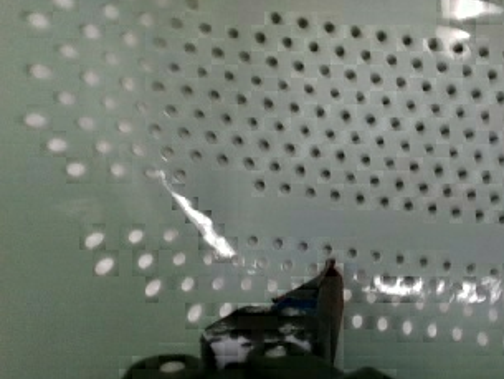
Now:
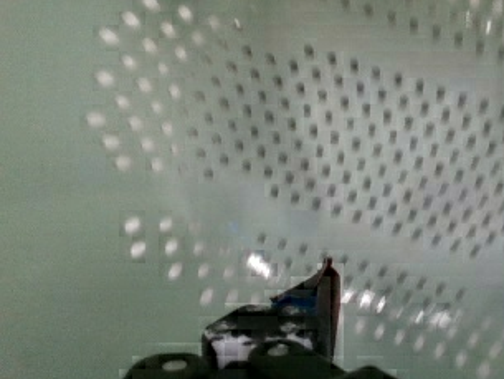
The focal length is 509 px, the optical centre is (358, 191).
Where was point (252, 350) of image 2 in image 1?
on the gripper
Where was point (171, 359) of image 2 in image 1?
on the gripper
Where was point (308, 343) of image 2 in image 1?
on the gripper
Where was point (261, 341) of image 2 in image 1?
on the gripper
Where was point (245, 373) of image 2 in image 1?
on the gripper
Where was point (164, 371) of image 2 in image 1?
on the gripper
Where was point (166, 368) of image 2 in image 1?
on the gripper
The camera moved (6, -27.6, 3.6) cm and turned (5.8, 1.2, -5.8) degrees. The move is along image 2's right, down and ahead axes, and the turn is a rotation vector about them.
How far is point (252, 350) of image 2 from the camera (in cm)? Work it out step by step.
In image 1: it moves with the camera, so can't triangulate
Depth ~ 10.5 cm
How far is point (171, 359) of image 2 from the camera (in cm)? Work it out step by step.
In image 1: it moves with the camera, so can't triangulate
Depth ~ 9.8 cm
